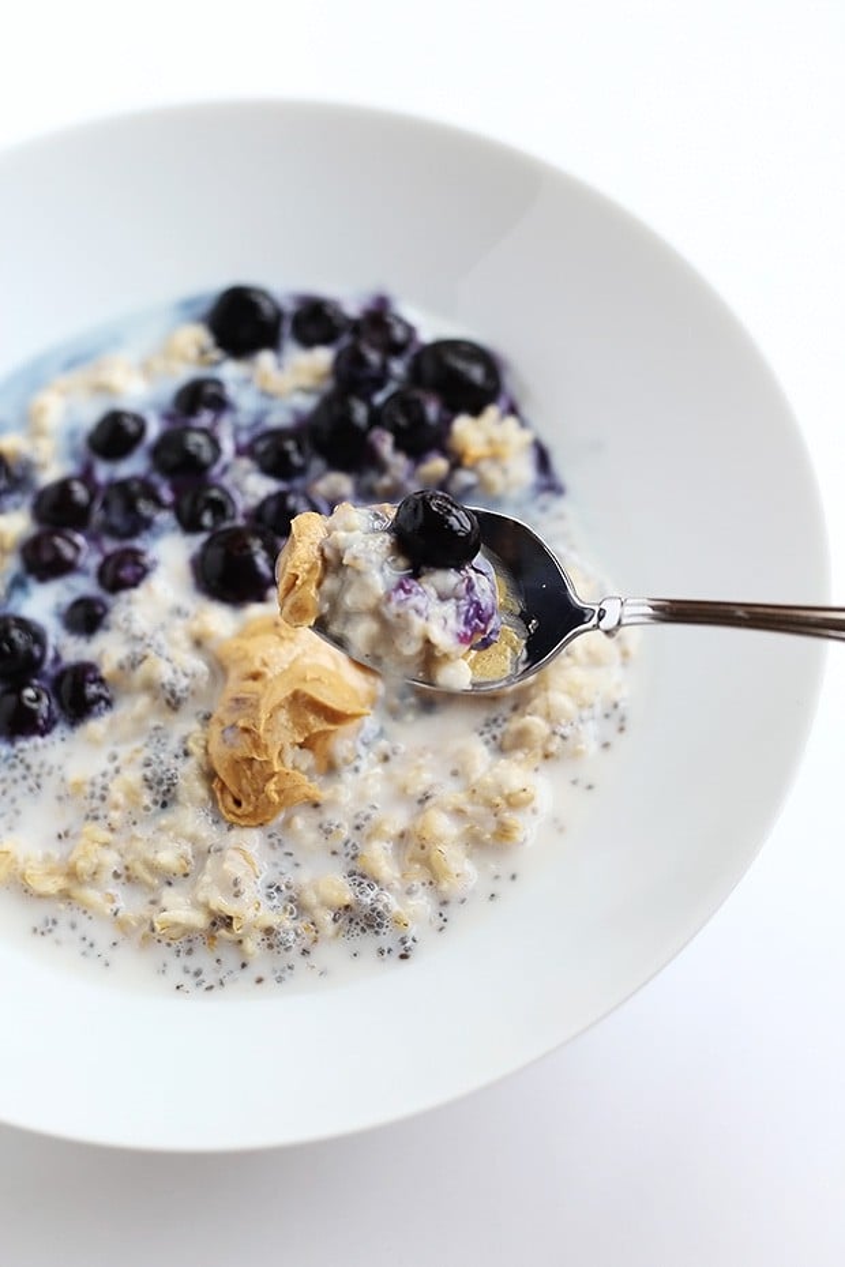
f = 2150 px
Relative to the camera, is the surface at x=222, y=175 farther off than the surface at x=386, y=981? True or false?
true
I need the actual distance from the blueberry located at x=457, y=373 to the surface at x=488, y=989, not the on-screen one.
11.0 centimeters
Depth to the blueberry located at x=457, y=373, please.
37.4 centimeters
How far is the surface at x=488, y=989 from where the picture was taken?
32.8 centimeters
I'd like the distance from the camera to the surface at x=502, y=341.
38.0 centimeters
